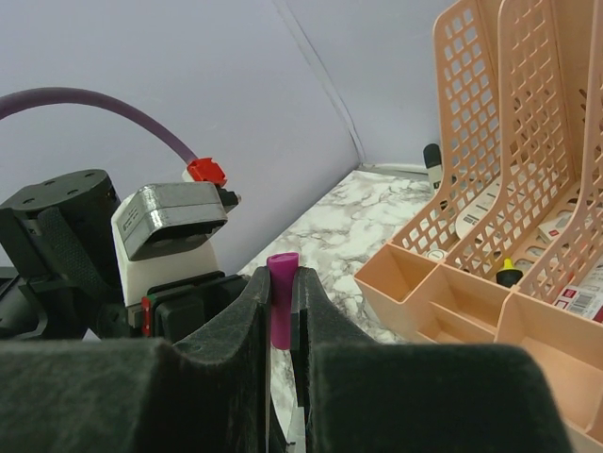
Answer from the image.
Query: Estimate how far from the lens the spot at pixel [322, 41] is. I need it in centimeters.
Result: roughly 71.1 cm
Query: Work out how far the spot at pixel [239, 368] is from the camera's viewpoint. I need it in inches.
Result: roughly 2.6 in
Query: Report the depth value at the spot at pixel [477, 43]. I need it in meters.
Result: roughly 0.450 m
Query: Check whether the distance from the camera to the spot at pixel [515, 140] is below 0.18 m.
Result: nope
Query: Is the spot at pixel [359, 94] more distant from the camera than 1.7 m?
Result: nope
